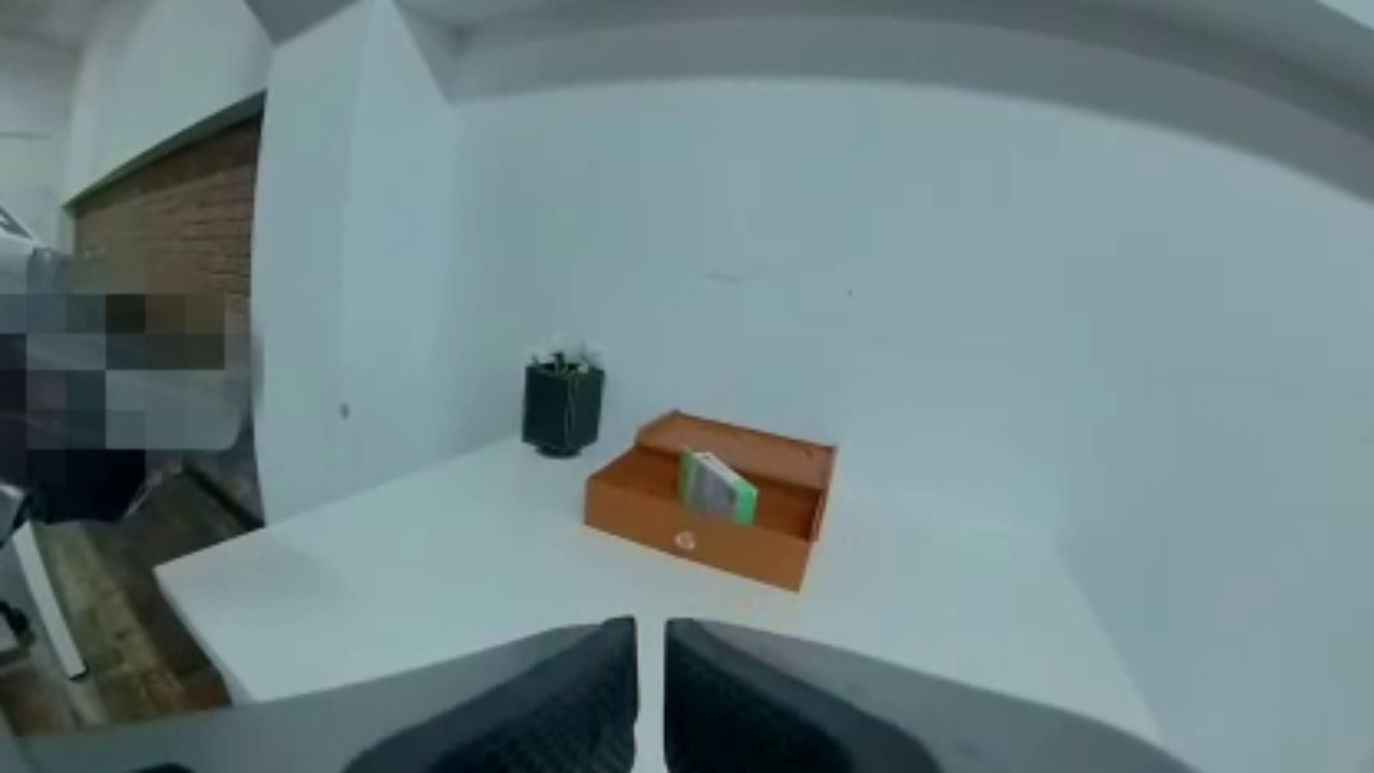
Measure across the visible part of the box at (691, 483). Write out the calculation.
True span ≈ 28.7 cm
Endpoints: (615, 461), (821, 521)
Span in the image = √((821 − 615)² + (521 − 461)²) = 215 px
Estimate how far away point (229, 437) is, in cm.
18.6
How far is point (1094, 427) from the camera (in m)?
0.584
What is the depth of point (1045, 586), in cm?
51.2
